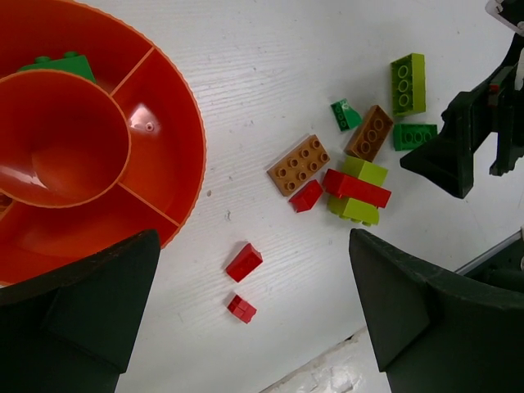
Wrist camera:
[request] If this image were spun half a turn, would the gripper appear right of the lime brick near 408,70?
[reply] Yes.
[request] If a push sent the small red cube near 241,309 sliding toward the lime brick near 408,70, which direction would it head from the camera's viewpoint, right or left?
[reply] Right.
